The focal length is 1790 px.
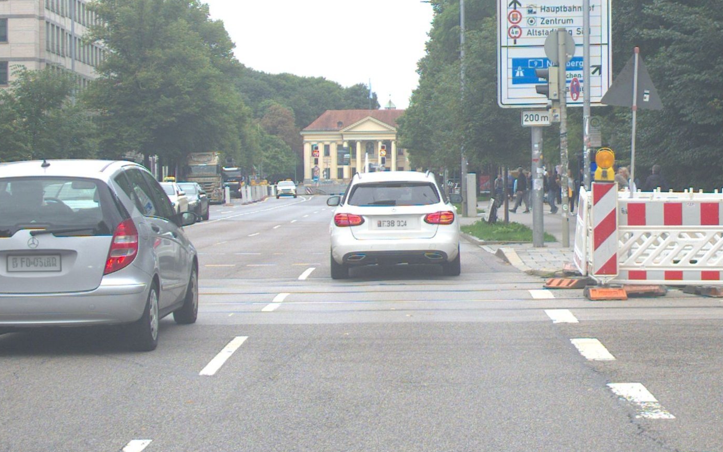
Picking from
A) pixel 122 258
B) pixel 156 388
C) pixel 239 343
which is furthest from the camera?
pixel 239 343

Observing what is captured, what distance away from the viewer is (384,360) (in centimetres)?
1422

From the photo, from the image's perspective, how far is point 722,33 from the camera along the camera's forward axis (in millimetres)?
39524

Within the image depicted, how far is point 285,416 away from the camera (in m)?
10.9

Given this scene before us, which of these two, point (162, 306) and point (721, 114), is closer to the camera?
point (162, 306)

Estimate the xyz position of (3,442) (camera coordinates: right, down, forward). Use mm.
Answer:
(-1991, 1200, 10035)

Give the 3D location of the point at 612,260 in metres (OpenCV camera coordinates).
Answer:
(2.73, 0.37, 19.41)

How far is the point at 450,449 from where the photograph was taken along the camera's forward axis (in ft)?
31.9

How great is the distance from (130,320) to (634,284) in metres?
7.79

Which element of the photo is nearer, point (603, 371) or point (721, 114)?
point (603, 371)

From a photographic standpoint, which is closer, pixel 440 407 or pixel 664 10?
pixel 440 407

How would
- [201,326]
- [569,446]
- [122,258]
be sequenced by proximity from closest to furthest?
[569,446] < [122,258] < [201,326]

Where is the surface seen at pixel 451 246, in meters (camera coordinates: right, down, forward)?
(1.18, 0.26, 23.23)

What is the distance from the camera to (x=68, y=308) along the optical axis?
13635 mm

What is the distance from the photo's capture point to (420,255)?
75.9 ft

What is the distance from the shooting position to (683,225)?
769 inches

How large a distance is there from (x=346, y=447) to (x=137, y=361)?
465 cm

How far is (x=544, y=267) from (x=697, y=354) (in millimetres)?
12465

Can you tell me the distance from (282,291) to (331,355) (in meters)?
8.18

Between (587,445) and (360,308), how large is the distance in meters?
9.59

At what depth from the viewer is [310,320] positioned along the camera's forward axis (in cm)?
1786

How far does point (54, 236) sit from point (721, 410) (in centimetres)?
537

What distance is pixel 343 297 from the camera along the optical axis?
828 inches
